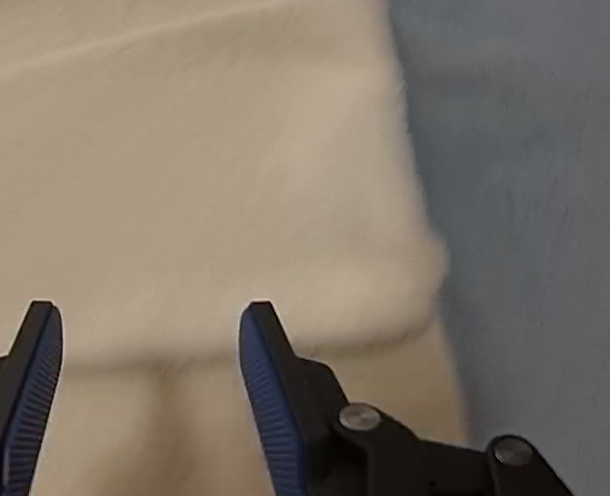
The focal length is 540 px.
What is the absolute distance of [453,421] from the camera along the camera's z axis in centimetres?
18.7

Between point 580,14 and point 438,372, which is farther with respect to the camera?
point 580,14

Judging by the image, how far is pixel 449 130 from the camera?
0.24 meters

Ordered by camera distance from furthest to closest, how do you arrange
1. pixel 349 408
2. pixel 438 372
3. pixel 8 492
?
pixel 438 372, pixel 349 408, pixel 8 492

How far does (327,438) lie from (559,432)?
0.15 m

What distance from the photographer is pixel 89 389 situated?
0.19m

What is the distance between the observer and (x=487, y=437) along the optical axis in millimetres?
185

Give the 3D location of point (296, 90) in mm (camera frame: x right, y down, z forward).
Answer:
(-2, -70, 236)

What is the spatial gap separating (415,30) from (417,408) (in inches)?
7.39

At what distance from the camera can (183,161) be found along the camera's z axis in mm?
226

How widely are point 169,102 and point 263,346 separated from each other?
16.7cm

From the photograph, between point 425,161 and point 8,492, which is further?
point 425,161

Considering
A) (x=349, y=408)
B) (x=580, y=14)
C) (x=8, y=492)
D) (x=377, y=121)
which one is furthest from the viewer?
(x=580, y=14)

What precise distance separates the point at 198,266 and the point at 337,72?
0.360 feet

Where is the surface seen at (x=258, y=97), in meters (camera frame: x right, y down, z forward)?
(-0.020, -0.068, 0.237)

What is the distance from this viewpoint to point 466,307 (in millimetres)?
207

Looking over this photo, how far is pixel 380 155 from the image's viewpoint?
0.720 ft

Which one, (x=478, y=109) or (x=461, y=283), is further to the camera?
(x=478, y=109)

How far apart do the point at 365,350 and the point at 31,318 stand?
4.94 inches

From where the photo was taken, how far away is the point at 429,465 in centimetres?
8.2

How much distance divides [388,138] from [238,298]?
0.09 meters

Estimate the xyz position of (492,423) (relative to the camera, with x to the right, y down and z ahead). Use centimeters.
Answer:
(7.4, 6.6, 18.7)

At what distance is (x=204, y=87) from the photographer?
0.24m
